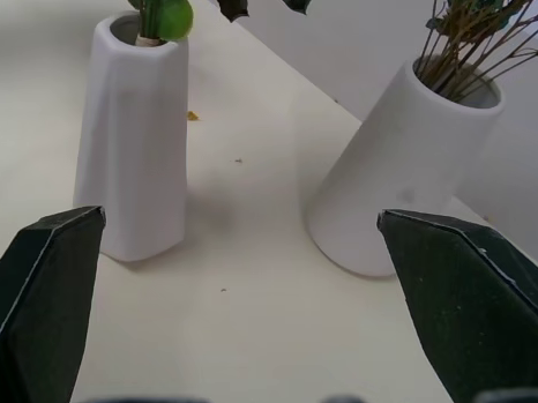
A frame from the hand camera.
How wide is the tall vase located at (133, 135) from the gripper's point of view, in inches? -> Probably around 2.2 inches.
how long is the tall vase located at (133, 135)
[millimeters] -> I'd guess 148 millimeters.
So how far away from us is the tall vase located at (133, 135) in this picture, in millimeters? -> Somewhere near 235 millimeters.
